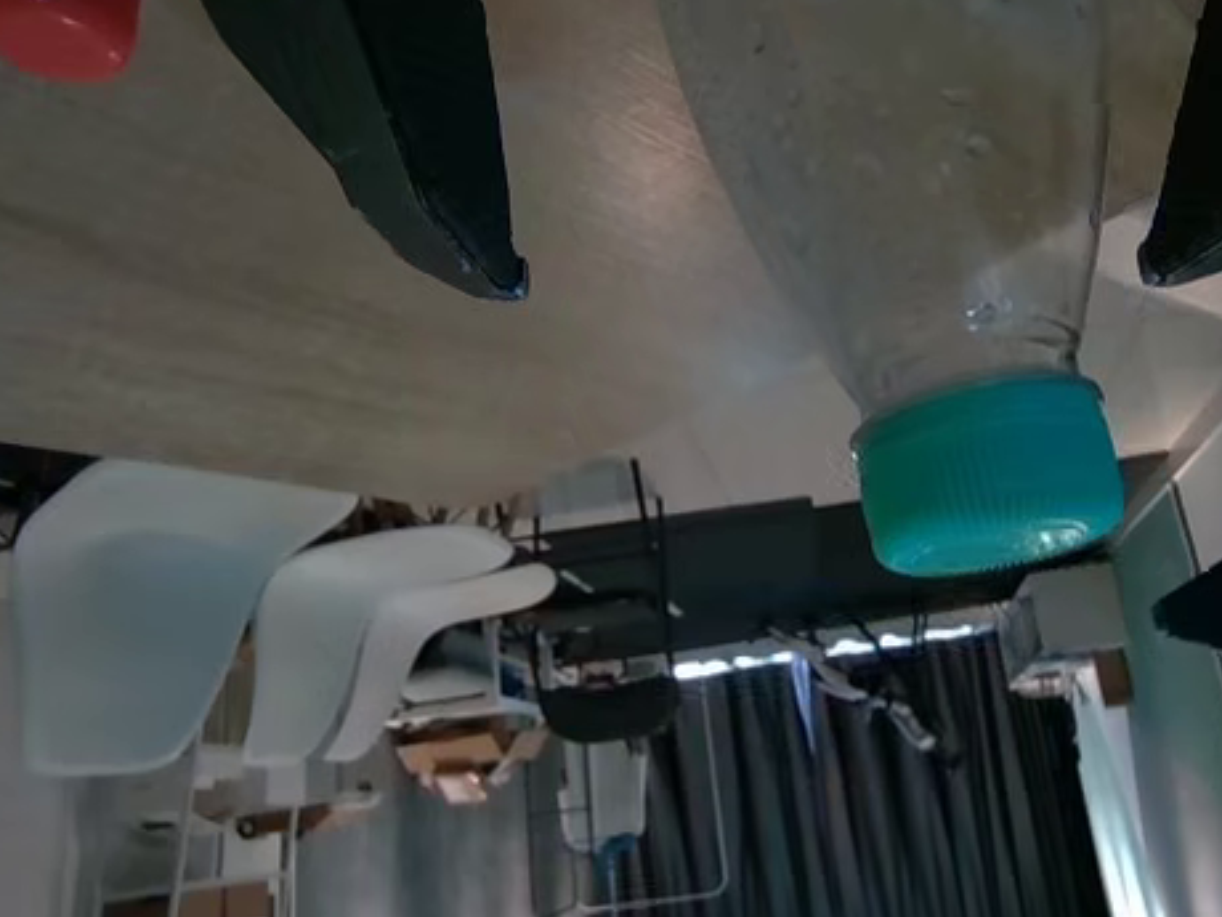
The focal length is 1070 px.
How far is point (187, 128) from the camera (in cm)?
34.5
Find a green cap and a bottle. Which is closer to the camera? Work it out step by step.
Green cap: pixel (992, 474), depth ≈ 9.4 cm
Bottle: pixel (70, 14), depth ≈ 19.1 cm
Comparison: 9.4 < 19.1
Closer: green cap
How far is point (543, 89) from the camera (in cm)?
35.0
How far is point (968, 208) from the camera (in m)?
0.113
